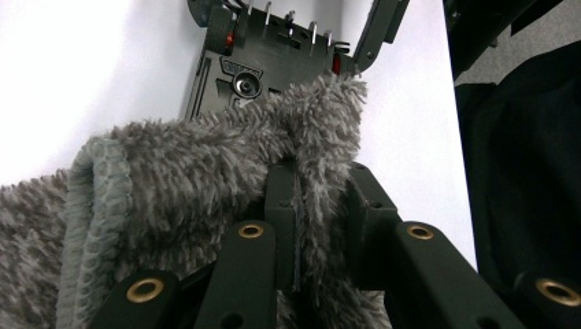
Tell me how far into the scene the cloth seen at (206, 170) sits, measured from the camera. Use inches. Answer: Approximately 3.5 inches.
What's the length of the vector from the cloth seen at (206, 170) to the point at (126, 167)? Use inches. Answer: Somewhere around 0.8 inches.
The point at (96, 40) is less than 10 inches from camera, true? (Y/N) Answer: Y
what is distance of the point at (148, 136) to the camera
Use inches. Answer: That's 3.4 inches.
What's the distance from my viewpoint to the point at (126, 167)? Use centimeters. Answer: Looks like 8.1 centimeters.
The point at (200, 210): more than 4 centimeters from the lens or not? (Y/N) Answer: Y
